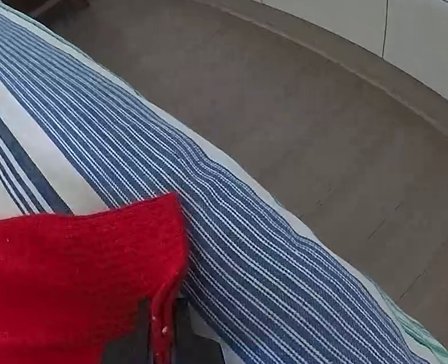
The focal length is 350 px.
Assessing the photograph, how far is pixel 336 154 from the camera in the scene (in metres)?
0.721

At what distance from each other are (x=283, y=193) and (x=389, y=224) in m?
0.218

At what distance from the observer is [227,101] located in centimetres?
85.6

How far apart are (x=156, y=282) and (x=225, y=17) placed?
1.124 meters

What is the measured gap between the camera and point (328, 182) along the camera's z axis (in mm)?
687

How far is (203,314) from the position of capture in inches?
4.41

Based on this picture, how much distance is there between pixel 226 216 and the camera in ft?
0.435

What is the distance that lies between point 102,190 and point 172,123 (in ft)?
0.159

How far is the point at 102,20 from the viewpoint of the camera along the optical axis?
48.91 inches

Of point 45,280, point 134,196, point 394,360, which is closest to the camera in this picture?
point 394,360

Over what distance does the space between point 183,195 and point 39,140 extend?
8.7cm

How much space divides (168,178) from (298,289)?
0.224ft

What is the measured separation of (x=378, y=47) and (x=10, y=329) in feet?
2.836

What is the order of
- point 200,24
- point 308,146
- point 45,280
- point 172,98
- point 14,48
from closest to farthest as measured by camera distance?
1. point 45,280
2. point 14,48
3. point 308,146
4. point 172,98
5. point 200,24

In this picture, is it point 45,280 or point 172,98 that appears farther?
point 172,98

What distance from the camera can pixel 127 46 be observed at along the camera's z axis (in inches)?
42.89

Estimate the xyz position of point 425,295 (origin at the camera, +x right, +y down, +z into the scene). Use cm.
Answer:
(36.6, 18.5, 53.5)

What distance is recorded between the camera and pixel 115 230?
129 mm

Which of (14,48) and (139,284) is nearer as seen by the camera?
(139,284)

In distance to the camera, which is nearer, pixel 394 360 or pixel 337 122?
pixel 394 360

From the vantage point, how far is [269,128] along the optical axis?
0.787m

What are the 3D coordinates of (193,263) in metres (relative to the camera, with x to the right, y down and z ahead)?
(-0.010, 0.029, 0.123)

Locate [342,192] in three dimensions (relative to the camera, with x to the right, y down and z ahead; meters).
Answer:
(0.233, 0.017, 0.670)
